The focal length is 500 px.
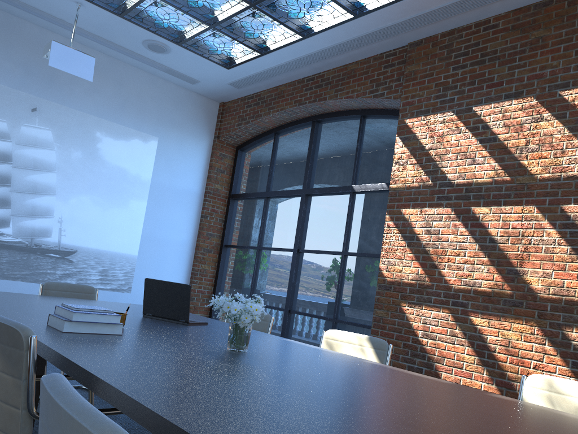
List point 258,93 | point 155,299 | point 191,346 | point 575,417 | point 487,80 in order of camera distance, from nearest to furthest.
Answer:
point 575,417, point 191,346, point 155,299, point 487,80, point 258,93

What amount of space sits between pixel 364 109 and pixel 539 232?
2951 millimetres

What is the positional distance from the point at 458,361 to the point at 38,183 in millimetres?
5451

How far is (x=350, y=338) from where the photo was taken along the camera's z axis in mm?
3520

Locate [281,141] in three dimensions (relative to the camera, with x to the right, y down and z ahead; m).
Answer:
(-0.11, -1.45, 7.63)

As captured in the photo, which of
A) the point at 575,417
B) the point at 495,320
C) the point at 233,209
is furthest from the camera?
the point at 233,209

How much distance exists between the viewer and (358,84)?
5982mm

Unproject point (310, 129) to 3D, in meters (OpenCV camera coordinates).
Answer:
(0.31, -1.55, 7.18)

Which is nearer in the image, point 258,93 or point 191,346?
point 191,346

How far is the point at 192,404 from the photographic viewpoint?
1394 millimetres

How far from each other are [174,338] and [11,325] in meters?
1.12

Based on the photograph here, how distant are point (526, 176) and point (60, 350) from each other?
3853 millimetres

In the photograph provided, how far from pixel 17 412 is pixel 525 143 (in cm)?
420

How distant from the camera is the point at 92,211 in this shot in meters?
6.92

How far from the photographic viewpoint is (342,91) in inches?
243

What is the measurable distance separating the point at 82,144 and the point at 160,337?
498 cm

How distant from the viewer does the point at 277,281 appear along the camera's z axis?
7.13m

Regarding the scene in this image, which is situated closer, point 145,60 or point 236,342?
point 236,342

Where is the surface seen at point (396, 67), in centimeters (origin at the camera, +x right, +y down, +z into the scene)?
(120, -189, 559)

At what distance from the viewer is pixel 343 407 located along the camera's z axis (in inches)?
64.8

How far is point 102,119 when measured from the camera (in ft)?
22.9

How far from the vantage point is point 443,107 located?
197 inches

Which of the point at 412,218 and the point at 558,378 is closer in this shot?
the point at 558,378
